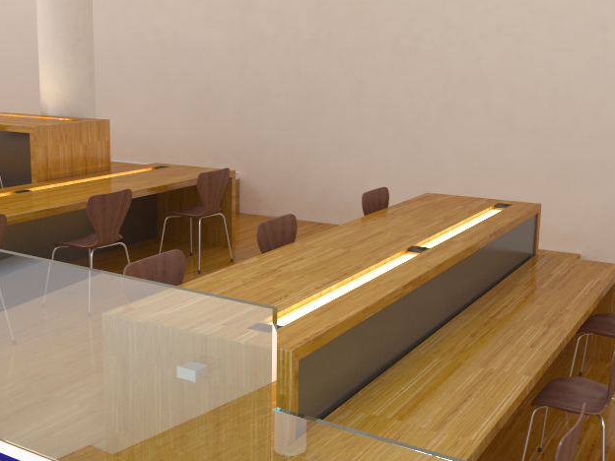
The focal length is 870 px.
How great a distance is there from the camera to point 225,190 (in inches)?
265

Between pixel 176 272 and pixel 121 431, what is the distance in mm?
812

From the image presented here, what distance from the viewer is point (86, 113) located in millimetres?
6928

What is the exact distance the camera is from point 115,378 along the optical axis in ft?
9.89

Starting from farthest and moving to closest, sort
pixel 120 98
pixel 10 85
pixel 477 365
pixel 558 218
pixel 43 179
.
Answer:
pixel 10 85, pixel 120 98, pixel 558 218, pixel 43 179, pixel 477 365

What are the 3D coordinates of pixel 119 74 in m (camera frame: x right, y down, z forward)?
(-1.87, -1.55, 8.67)

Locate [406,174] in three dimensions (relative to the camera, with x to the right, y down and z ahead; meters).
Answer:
(0.84, -0.47, 7.39)

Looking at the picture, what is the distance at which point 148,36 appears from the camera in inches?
332

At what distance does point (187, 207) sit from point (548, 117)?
114 inches

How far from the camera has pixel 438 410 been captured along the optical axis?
3072mm

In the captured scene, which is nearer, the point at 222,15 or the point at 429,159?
the point at 429,159

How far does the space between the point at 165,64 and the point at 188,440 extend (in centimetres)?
605

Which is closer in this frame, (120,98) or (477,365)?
(477,365)

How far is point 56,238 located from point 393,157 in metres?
2.89

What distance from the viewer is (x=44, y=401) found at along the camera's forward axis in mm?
3245

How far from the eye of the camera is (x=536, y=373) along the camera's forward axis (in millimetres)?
3450

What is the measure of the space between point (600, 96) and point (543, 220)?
1.05 metres

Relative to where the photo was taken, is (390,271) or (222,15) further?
(222,15)

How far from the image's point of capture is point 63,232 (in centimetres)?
618

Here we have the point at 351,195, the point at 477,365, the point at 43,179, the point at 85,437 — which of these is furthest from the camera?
the point at 351,195

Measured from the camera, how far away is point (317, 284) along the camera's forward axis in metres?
3.51

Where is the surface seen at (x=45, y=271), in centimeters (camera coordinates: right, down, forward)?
(-94, 15, 312)

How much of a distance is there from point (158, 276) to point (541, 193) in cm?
415
